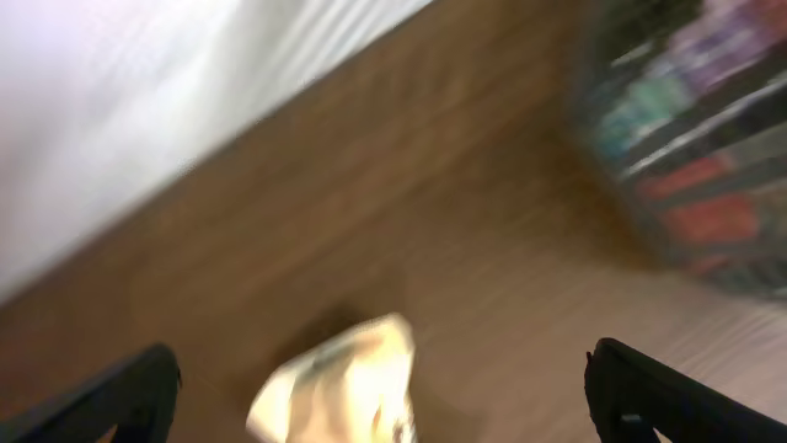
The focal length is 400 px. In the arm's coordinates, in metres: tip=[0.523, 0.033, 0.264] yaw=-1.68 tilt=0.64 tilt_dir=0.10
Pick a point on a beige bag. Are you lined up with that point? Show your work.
Beige bag: pixel (332, 399)
Going straight down, the gripper lands at: (440, 309)
Error right in the picture ≈ -0.084 m
Error up in the picture ≈ -0.070 m
Picture right, in the arm's axes = (cos(yaw), sin(yaw)) = (cos(-1.68), sin(-1.68)) = (-0.109, -0.994)
Picture up, in the arm's axes = (-sin(yaw), cos(yaw)) = (0.994, -0.109)
Move = error right × picture right + error up × picture up = -0.084 × (-0.109, -0.994) + (-0.070) × (0.994, -0.109) = (-0.060, 0.091) m
Goal = tip + move = (0.523, 0.033) + (-0.060, 0.091) = (0.463, 0.124) m
Distance to move = √((-0.060)² + 0.091²) = 0.109 m
Lined up (within 0.02 m)? 0.109 ≥ 0.02, so no
